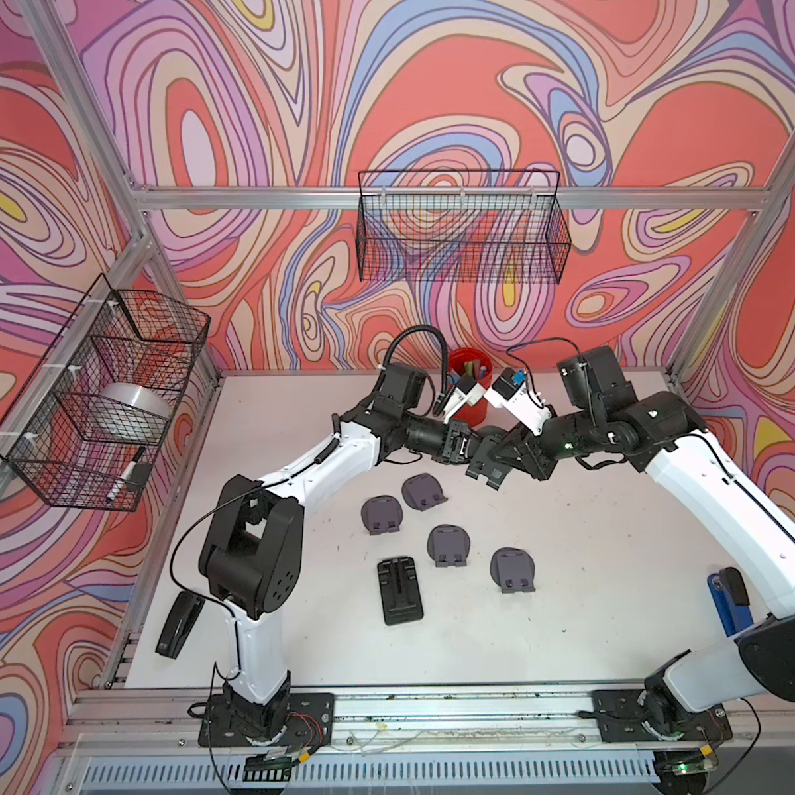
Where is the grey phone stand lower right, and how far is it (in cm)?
(512, 570), 89.4 cm
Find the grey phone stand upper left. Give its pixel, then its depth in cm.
(421, 491), 99.8 cm
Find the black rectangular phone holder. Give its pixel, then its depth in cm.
(400, 591), 85.4 cm
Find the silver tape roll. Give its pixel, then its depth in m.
(122, 412), 0.708 m
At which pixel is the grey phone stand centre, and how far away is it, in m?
(448, 546), 0.924 m
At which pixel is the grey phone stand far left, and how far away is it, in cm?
(382, 514), 96.9 cm
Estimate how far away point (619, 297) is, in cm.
111.7
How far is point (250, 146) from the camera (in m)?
0.862
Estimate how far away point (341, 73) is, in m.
0.787
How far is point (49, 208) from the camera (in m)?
0.731
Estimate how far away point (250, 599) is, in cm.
50.1
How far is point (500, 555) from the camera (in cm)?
91.1
